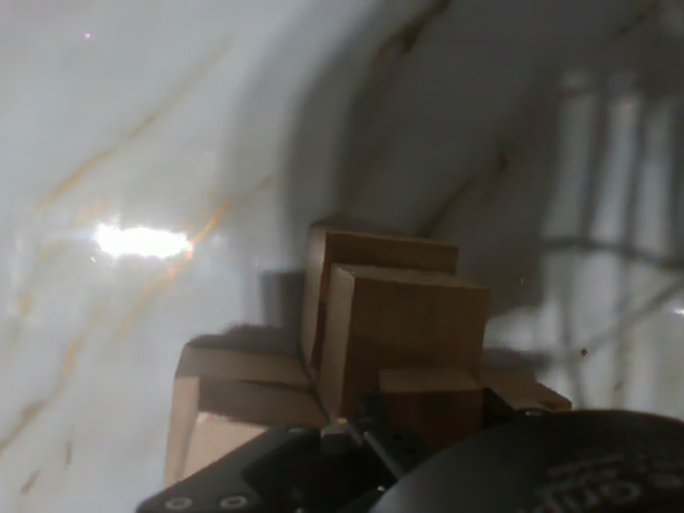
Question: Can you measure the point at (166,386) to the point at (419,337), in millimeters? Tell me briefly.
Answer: Straight line: 151 millimetres.

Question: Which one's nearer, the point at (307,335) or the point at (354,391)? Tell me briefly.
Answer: The closer one is the point at (354,391).

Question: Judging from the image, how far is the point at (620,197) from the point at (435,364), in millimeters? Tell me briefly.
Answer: It comes to 184 millimetres.

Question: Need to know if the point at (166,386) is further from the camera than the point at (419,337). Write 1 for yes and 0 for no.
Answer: 1

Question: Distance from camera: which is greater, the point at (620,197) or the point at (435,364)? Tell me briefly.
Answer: The farther one is the point at (620,197).

